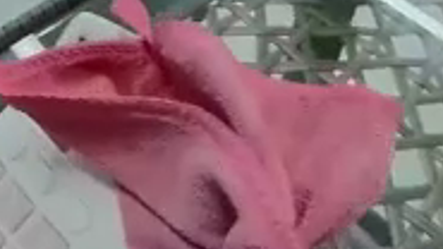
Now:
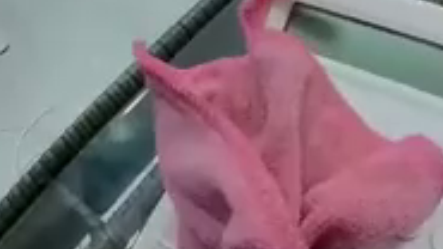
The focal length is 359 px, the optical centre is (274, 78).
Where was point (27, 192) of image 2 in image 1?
out of view
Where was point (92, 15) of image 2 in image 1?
out of view
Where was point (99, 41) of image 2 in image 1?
out of view
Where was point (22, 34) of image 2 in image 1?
out of view
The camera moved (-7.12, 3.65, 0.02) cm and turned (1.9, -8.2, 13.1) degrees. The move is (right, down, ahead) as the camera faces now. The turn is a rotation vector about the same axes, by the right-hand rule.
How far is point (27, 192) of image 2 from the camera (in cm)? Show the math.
Match in image 1: out of view, so can't triangulate
Depth by eye ≈ 15.8 cm
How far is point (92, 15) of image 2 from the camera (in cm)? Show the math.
Match in image 1: out of view, so can't triangulate
Depth by eye ≈ 136.1 cm
